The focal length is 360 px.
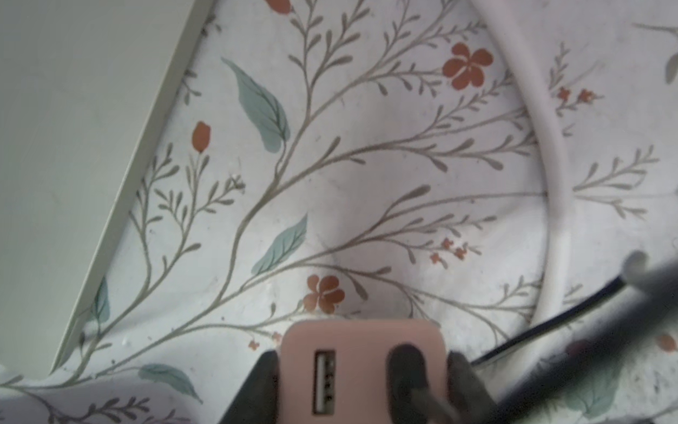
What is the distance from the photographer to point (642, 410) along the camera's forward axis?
139mm

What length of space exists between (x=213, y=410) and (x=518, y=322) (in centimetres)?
12.6

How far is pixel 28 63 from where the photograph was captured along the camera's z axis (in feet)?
0.37

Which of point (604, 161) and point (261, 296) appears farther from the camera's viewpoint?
point (261, 296)

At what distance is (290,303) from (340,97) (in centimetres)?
7.5

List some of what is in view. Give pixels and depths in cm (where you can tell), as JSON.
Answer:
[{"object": "pink laptop charger", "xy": [363, 385], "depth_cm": 8.7}, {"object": "white cord", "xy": [512, 46]}]

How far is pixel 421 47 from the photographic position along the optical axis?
0.11 meters

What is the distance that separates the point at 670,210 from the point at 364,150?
0.10 metres

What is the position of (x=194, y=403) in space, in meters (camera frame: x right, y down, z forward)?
(-0.059, 0.072, 0.164)

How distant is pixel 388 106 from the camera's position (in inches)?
4.63

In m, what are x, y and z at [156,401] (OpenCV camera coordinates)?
(-0.075, 0.072, 0.166)

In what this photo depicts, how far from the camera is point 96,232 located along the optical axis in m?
0.13

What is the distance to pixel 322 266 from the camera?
0.452 ft

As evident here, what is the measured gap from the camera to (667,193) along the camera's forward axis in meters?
0.11

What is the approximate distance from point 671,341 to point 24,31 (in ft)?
0.77

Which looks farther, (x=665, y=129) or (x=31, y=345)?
(x=31, y=345)

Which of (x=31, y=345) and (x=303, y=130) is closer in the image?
(x=303, y=130)

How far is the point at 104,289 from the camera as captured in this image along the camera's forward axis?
153 mm
